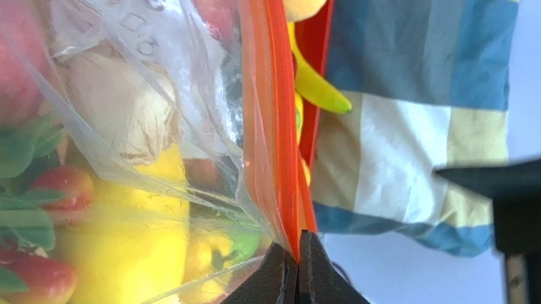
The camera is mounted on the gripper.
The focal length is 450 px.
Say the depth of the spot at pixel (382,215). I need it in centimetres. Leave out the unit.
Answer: 70.5
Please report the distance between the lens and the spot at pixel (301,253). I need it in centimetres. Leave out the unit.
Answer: 11.8
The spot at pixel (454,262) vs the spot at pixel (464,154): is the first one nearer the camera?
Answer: Nope.
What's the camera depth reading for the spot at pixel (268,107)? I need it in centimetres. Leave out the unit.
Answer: 12.3
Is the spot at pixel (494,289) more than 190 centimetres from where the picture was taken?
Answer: Nope.
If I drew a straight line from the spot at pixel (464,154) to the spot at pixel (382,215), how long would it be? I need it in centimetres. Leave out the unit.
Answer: 15.6
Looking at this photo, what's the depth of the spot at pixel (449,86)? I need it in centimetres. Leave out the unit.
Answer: 64.5
